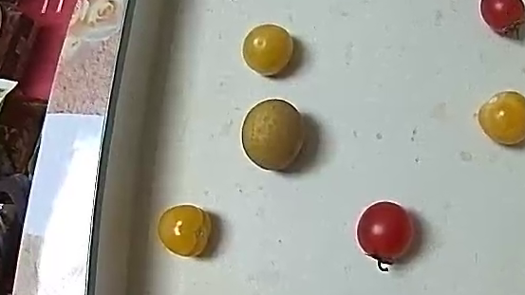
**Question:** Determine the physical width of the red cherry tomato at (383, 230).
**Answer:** Approximately 0.022 metres.

